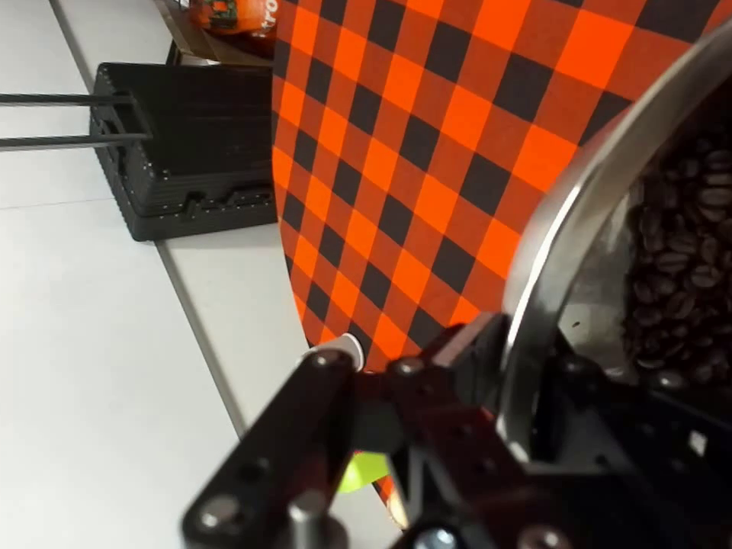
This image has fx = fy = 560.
**Question:** Would you say the spot at (69, 117) lies more than 100 centimeters from where the camera is?
**Answer:** Yes.

**Question:** closer to camera: the spot at (322, 243) or the spot at (377, 175)?
**Answer:** spot at (377, 175)

**Question:** Which is farther from the spot the photo was taken from, the spot at (212, 354) or the spot at (457, 218)?
**Answer:** spot at (212, 354)

**Question:** I'm trying to figure out if the spot at (470, 201) or the spot at (20, 195) is closer to the camera. Which?
**Answer:** spot at (470, 201)

**Question:** dist the spot at (470, 201) to the spot at (322, 243), in cm?
**Answer:** 24.2

**Question:** what is distance between the spot at (212, 354) and the spot at (69, 117)
I need it in cm.
**Answer:** 93.2

